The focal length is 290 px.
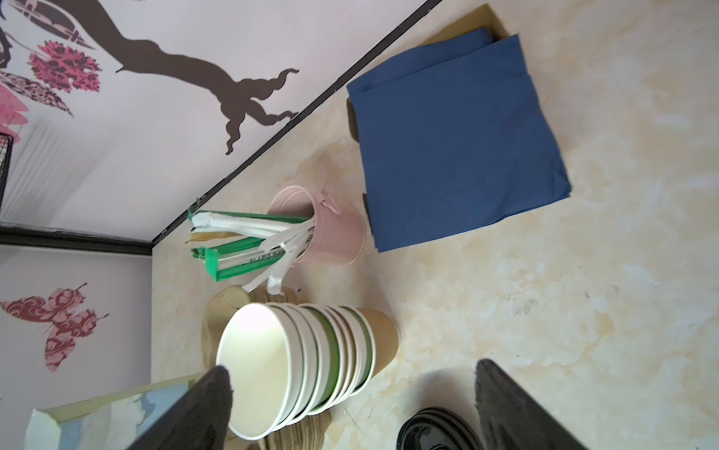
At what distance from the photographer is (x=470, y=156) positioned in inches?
12.44

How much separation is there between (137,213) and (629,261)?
0.948 meters

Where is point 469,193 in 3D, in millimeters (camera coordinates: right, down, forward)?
(116, -32, 305)

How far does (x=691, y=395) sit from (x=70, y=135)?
874 mm

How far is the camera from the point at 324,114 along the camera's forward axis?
1.765ft

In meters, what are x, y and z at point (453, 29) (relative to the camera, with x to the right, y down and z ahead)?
(0.122, -0.238, 0.369)

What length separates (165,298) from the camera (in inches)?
29.07

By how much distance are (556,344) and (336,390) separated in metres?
0.224

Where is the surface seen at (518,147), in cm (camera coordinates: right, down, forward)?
(15.8, -7.3, 28.8)

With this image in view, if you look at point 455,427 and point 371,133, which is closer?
point 455,427

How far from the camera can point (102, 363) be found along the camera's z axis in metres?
0.699

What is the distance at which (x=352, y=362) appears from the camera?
27.6 centimetres

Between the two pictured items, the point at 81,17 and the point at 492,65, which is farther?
the point at 81,17

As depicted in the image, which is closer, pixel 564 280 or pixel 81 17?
pixel 564 280

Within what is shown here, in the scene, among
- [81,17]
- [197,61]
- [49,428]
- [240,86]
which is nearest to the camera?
[49,428]

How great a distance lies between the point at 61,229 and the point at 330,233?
78.0 cm

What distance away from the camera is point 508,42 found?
0.323m

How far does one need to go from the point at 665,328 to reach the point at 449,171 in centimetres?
22.7

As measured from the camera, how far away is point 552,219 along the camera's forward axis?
1.034 ft

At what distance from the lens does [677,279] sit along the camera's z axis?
0.259 meters

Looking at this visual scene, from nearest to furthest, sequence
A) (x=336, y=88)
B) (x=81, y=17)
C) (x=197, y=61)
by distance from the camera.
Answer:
(x=81, y=17) < (x=197, y=61) < (x=336, y=88)

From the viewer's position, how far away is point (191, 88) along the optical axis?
49.3 cm

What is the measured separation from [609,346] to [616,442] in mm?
75
